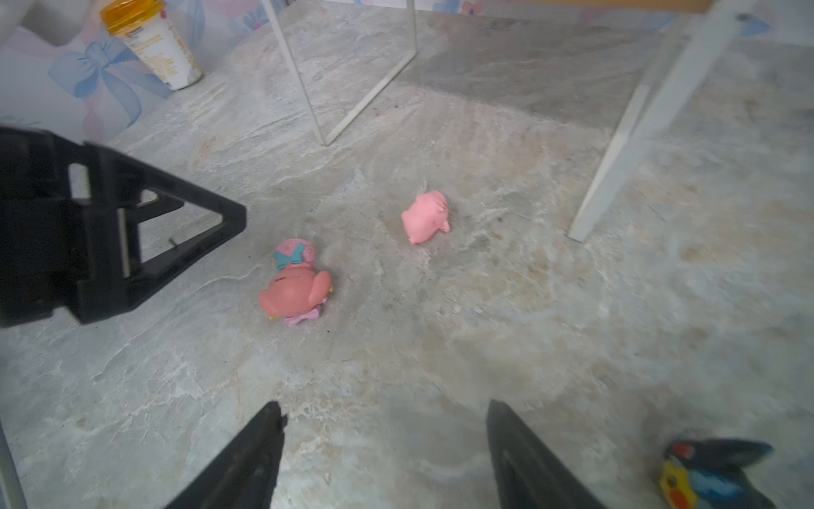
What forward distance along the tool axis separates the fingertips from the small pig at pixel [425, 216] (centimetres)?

About 16.5 cm.

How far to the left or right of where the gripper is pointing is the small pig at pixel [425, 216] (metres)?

Just about 0.028 m right.

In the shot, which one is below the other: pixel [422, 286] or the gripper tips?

In the shot, the gripper tips are below pixel [422, 286].

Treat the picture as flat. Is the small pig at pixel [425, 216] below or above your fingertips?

In the picture, the small pig at pixel [425, 216] is above the fingertips.

